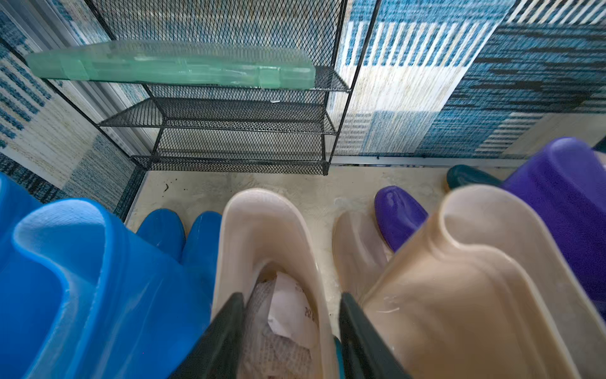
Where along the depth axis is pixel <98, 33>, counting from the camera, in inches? 12.1
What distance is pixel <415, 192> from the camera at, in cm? 44.4
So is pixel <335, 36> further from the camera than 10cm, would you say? yes
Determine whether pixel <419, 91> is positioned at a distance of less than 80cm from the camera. yes
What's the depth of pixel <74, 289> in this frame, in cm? 11.0
